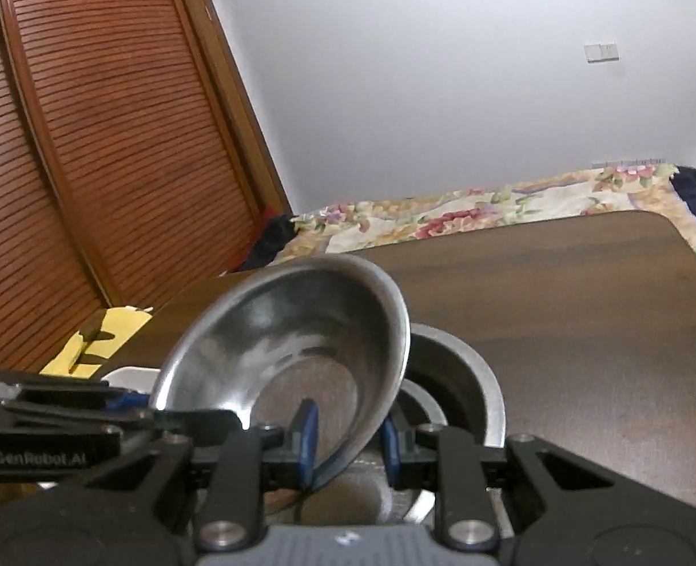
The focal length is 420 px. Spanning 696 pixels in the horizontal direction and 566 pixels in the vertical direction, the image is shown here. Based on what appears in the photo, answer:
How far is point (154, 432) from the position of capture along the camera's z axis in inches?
5.95

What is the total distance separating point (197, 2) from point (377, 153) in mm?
1432

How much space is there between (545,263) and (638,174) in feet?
3.709

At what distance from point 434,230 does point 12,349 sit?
1.195 m

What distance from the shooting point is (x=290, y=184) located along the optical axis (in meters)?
2.567

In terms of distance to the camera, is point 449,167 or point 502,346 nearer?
point 502,346

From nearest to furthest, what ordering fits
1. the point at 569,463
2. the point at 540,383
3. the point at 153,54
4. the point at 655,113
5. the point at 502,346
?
the point at 569,463 → the point at 540,383 → the point at 502,346 → the point at 153,54 → the point at 655,113

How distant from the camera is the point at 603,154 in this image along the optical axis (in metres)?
1.782

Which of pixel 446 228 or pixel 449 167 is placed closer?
pixel 446 228

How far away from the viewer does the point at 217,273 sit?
135.4 centimetres

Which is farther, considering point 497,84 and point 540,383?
point 497,84

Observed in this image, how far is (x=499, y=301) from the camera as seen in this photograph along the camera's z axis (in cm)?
32.5

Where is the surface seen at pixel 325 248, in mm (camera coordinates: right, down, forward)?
(-72, -113, 1372)

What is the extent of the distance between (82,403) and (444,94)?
7.040 feet

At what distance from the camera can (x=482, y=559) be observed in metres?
0.046

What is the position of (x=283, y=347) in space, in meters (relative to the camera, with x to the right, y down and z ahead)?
(-0.031, 0.031, 0.201)

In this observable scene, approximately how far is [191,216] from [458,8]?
1.592 meters

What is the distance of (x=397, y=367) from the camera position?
134mm

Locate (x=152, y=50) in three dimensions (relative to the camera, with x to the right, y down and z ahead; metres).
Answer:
(-0.639, -0.774, 1.135)

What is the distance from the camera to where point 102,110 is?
3.194 feet

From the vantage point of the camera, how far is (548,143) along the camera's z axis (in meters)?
1.877

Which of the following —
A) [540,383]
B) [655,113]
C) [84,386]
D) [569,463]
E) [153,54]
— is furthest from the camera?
[655,113]

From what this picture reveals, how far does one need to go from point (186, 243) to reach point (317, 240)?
432 mm
